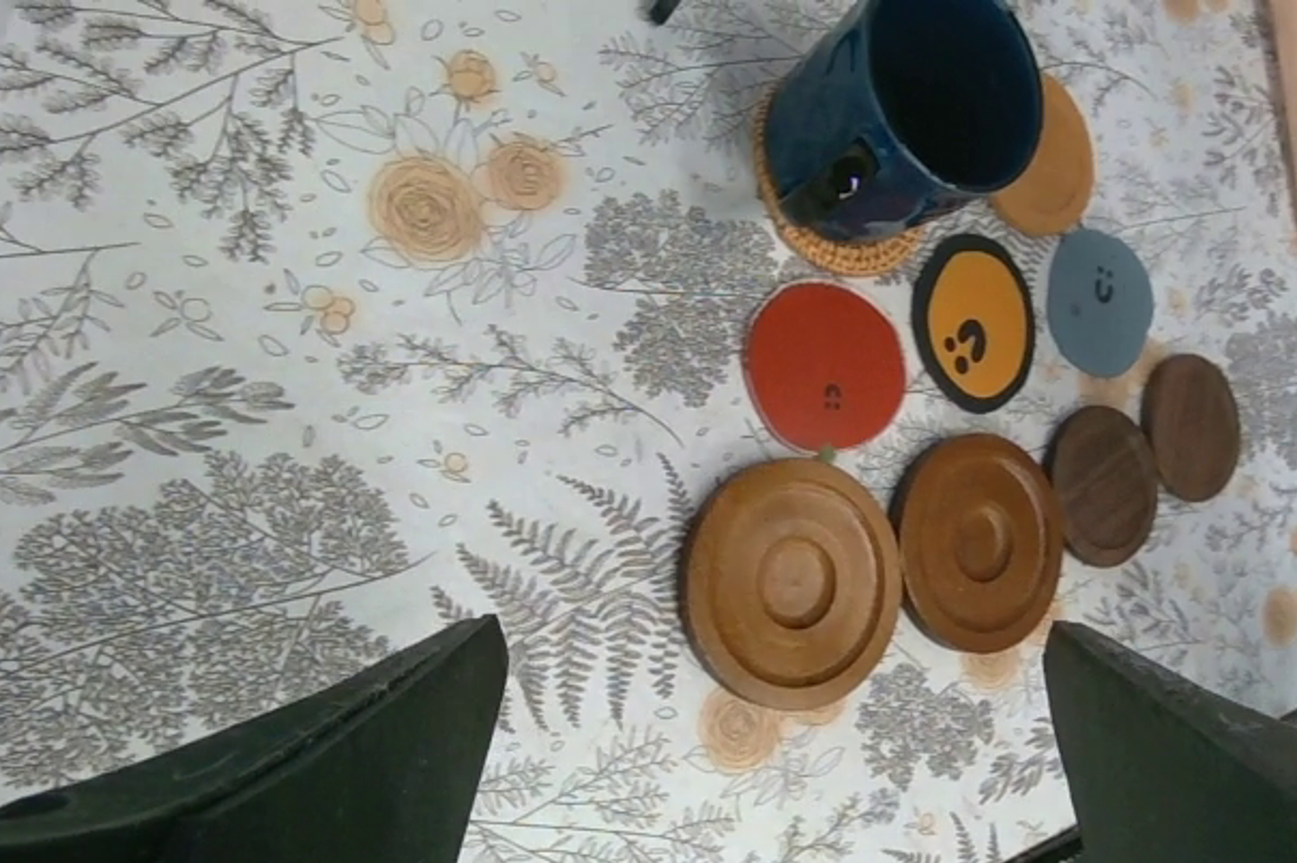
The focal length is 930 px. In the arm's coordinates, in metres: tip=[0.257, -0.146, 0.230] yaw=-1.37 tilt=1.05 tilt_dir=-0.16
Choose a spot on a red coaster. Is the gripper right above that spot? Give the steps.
Red coaster: at (827, 363)
Going straight down, the gripper lands at: (464, 615)
Offset right in the picture ~ 0.157 m
Offset up in the picture ~ 0.113 m
Picture right, in the arm's axes = (cos(yaw), sin(yaw)) = (cos(-1.37), sin(-1.37)) = (0.199, -0.980)
Picture up, in the arm's axes = (-sin(yaw), cos(yaw)) = (0.980, 0.199)
Move = offset right * picture right + offset up * picture up = 0.157 * (0.199, -0.980) + 0.113 * (0.980, 0.199) = (0.142, -0.131) m
Target = tip + move = (0.257, -0.146) + (0.142, -0.131) = (0.399, -0.277) m
Length of the move = sqrt(0.142**2 + (-0.131)**2) = 0.193 m
Lined up (within 0.02 m)? 0.193 >= 0.02, so no
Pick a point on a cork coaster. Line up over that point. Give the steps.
Cork coaster: at (1042, 205)
Going straight down, the gripper lands at: (464, 615)
Offset right in the picture ~ 0.291 m
Offset up in the picture ~ 0.216 m
Picture right, in the arm's axes = (cos(yaw), sin(yaw)) = (cos(-1.37), sin(-1.37)) = (0.199, -0.980)
Picture up, in the arm's axes = (-sin(yaw), cos(yaw)) = (0.980, 0.199)
Move = offset right * picture right + offset up * picture up = 0.291 * (0.199, -0.980) + 0.216 * (0.980, 0.199) = (0.270, -0.242) m
Target = tip + move = (0.257, -0.146) + (0.270, -0.242) = (0.527, -0.388) m
Length of the move = sqrt(0.270**2 + (-0.242)**2) = 0.363 m
Already lined up (within 0.02 m)? 0.363 >= 0.02, so no
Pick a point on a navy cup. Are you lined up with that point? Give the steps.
Navy cup: at (909, 101)
Going straight down, the gripper lands at: (464, 615)
Offset right in the picture ~ 0.181 m
Offset up in the picture ~ 0.231 m
Picture right, in the arm's axes = (cos(yaw), sin(yaw)) = (cos(-1.37), sin(-1.37)) = (0.199, -0.980)
Picture up, in the arm's axes = (-sin(yaw), cos(yaw)) = (0.980, 0.199)
Move = offset right * picture right + offset up * picture up = 0.181 * (0.199, -0.980) + 0.231 * (0.980, 0.199) = (0.262, -0.131) m
Target = tip + move = (0.257, -0.146) + (0.262, -0.131) = (0.519, -0.277) m
Length of the move = sqrt(0.262**2 + (-0.131)**2) = 0.293 m
Lined up (within 0.02 m)? 0.293 >= 0.02, so no
